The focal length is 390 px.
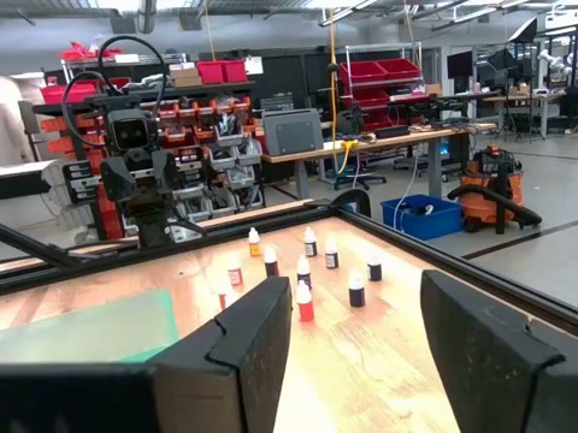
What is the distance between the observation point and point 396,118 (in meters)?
4.222

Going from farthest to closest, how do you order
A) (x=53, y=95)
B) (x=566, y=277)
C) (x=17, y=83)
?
(x=17, y=83) > (x=53, y=95) > (x=566, y=277)

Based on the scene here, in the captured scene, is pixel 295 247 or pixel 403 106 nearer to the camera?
pixel 295 247

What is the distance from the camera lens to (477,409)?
7.3cm

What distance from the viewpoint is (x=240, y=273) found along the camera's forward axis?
60.2cm

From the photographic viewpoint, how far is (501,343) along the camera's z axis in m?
0.064

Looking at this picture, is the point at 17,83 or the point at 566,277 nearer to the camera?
the point at 566,277

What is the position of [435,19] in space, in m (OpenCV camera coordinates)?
(1.963, -2.638, 5.039)

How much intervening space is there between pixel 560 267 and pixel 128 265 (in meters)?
2.322

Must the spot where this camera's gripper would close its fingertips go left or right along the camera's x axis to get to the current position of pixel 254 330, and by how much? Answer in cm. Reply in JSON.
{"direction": "left", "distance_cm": 2.5}

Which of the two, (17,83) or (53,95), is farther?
(17,83)

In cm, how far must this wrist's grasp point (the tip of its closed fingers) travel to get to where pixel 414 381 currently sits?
27.4

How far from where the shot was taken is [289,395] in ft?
1.127

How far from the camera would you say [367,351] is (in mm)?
385

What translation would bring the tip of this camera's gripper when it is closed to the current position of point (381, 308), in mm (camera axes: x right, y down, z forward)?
(91, 91, 348)

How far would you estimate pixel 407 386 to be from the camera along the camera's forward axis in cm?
32.8

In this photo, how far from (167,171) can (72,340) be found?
0.251m

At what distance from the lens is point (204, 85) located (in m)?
2.333

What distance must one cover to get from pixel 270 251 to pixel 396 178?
3.837 meters

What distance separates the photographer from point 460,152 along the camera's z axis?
3.423 metres

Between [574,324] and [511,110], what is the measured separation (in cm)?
587.5

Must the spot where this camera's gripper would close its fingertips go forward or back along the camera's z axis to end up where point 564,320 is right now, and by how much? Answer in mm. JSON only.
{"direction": "forward", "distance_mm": 251}

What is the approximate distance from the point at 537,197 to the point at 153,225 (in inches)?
142.72

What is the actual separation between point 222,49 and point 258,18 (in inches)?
24.05

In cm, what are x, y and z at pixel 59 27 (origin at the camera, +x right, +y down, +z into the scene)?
(-272.0, -226.1, 483.1)

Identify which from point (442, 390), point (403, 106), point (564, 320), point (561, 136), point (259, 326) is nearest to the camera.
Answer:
point (259, 326)

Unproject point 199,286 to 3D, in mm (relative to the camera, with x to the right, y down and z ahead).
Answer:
(-132, 105, 590)
